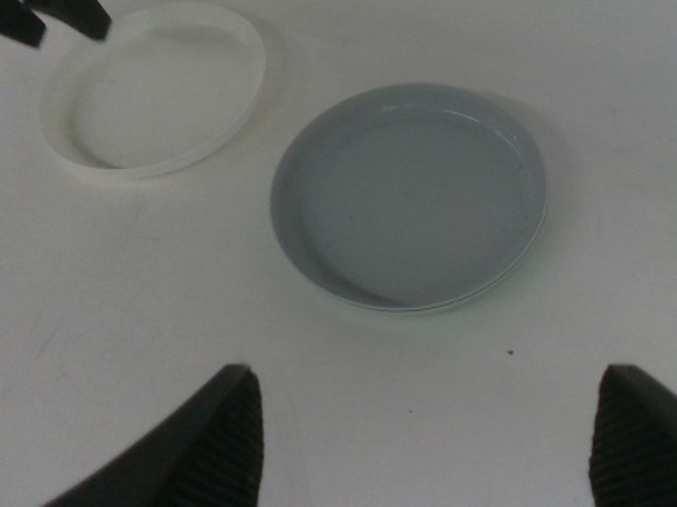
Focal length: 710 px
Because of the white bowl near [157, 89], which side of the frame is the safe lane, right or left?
right
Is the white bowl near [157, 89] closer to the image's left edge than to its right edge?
yes
